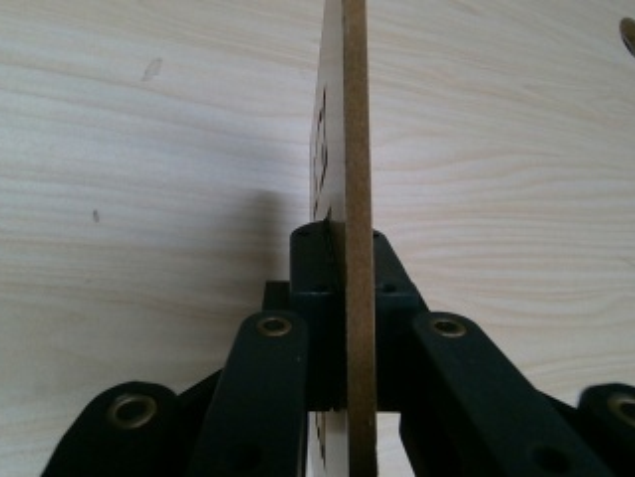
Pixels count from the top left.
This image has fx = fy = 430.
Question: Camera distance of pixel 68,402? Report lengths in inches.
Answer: 6.6

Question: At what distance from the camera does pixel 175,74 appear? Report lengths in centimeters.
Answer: 21.8

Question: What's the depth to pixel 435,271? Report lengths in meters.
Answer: 0.258

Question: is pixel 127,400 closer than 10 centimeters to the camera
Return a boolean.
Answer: true

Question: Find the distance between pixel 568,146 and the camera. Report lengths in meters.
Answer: 0.339

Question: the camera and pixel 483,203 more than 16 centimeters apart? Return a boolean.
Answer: true

